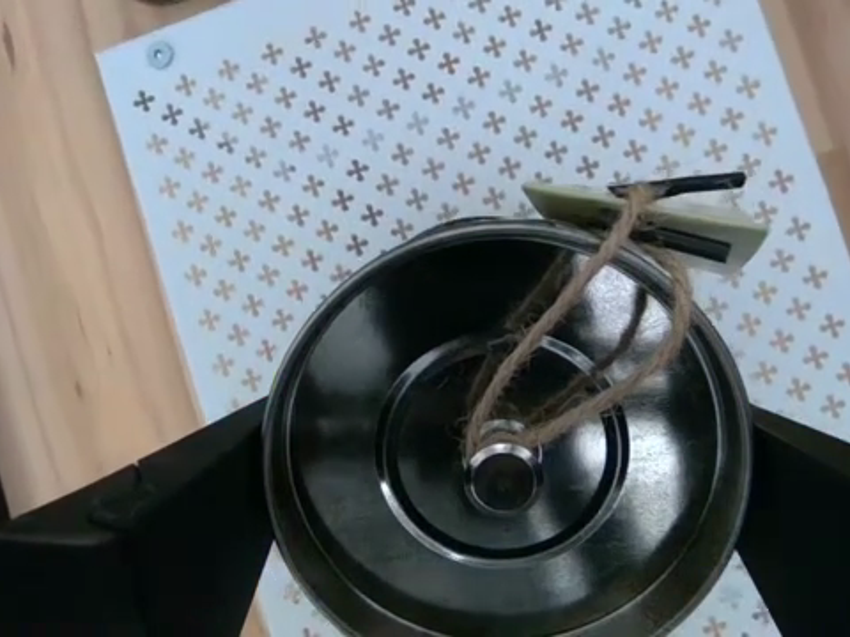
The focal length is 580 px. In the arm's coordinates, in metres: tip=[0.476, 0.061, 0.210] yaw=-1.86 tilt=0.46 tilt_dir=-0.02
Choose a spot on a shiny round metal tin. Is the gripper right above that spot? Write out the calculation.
Shiny round metal tin: pixel (505, 425)
Spot straight below the gripper: (500, 424)
Offset right in the image ≈ 0.002 m
Offset up in the image ≈ 0.002 m
Image right, in the arm's axes = (cos(yaw), sin(yaw)) = (cos(-1.86), sin(-1.86)) = (-0.285, -0.958)
Image up, in the arm's axes = (-sin(yaw), cos(yaw)) = (0.958, -0.285)
Move = offset right × image right + offset up × image up = 0.002 × (-0.285, -0.958) + 0.002 × (0.958, -0.285) = (0.001, -0.002) m
Target = tip + move = (0.476, 0.061) + (0.001, -0.002) = (0.477, 0.059) m
Length of the move = √(0.001² + (-0.002)²) = 0.002 m
Lined up (within 0.02 m)? 0.002 < 0.02, so yes
